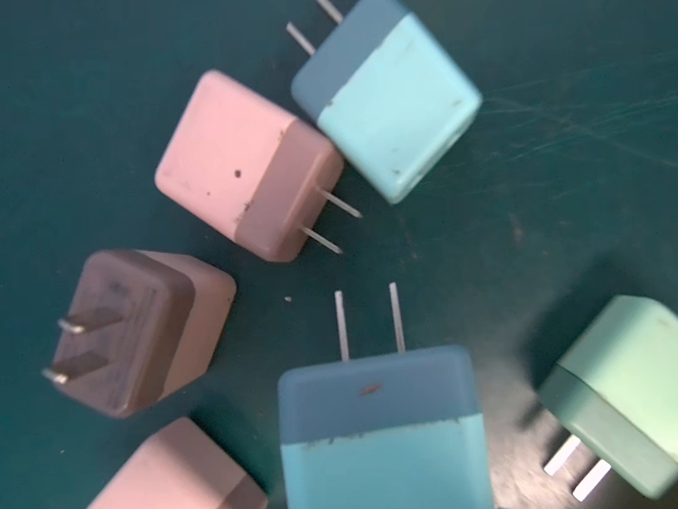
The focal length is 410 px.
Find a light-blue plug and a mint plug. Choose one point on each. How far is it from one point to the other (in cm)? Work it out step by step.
Light-blue plug: at (391, 94), depth: about 12.1 cm
Mint plug: at (646, 395), depth: about 12.4 cm
Offset across the image: about 11.3 cm
Depth offset = 12.4 - 12.1 = 0.3 cm
Total distance = sqrt(offset across the image^2 + depth offset^2) = sqrt(11.3^2 + 0.3^2) = 11.3 cm
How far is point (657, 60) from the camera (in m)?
0.139
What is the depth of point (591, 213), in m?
0.144
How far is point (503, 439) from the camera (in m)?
0.153
